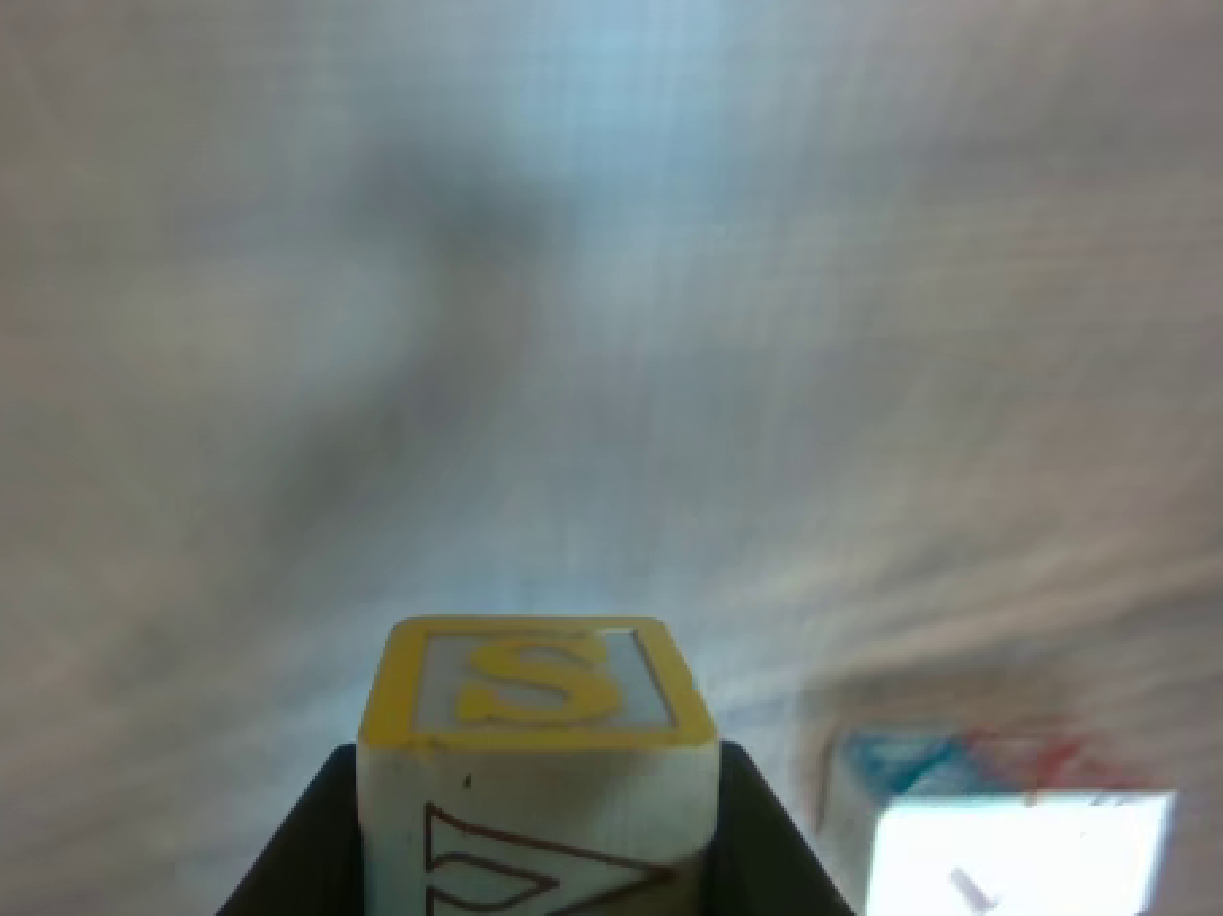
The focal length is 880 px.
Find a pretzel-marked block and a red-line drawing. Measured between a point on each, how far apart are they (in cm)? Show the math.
Pretzel-marked block: at (534, 736), depth ≈ 7.6 cm
Red-line drawing: at (569, 914), depth ≈ 7.7 cm
Offset in the image plane ≈ 1.6 cm
Depth offset = 7.7 - 7.6 = 0.1 cm
Total distance = sqrt(offset in the image plane^2 + depth offset^2) = sqrt(1.6^2 + 0.1^2) = 1.6 cm
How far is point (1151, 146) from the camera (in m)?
0.18
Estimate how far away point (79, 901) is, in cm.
21.9
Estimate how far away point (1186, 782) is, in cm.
22.0
